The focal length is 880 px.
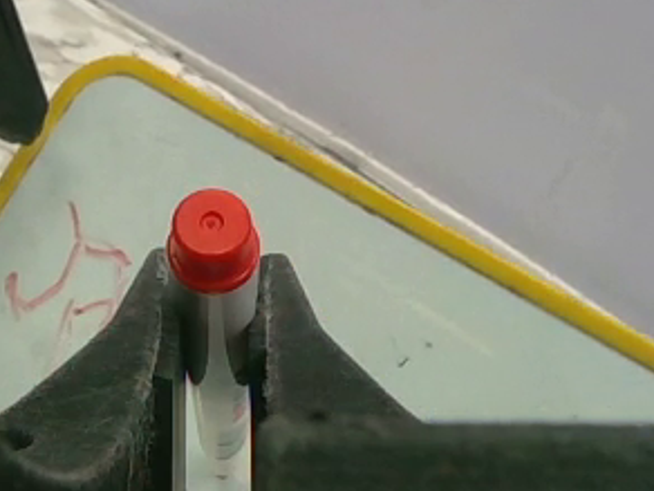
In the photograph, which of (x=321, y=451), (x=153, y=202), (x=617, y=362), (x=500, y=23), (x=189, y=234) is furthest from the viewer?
(x=500, y=23)

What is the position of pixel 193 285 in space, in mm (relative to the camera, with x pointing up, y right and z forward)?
(-5, -16, 102)

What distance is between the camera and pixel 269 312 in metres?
0.109

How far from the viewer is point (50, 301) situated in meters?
0.223

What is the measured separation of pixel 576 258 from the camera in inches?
25.41

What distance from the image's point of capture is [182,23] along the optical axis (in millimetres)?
735

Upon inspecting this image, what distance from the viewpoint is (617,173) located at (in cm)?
61.1

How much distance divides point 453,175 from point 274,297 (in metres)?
0.564

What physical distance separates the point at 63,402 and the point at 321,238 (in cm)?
12.8

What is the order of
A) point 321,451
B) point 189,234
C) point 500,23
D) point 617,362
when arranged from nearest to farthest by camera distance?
point 321,451
point 189,234
point 617,362
point 500,23

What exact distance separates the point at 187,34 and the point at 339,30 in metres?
0.146

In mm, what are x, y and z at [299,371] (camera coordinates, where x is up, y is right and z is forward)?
(-12, -3, 90)

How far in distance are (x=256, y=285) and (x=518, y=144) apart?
1.813 ft

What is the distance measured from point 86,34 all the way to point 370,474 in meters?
0.688

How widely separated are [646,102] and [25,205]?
0.468 metres

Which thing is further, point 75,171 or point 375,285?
point 75,171

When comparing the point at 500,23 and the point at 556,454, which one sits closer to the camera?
the point at 556,454

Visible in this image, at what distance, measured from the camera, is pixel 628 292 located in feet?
2.088

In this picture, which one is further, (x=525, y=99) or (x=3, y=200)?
(x=525, y=99)

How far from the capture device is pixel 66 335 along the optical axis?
0.221m

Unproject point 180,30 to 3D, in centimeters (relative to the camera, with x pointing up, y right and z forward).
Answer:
(18.5, -12.7, 73.8)

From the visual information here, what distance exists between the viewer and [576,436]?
3.8cm

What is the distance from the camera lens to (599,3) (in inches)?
22.75
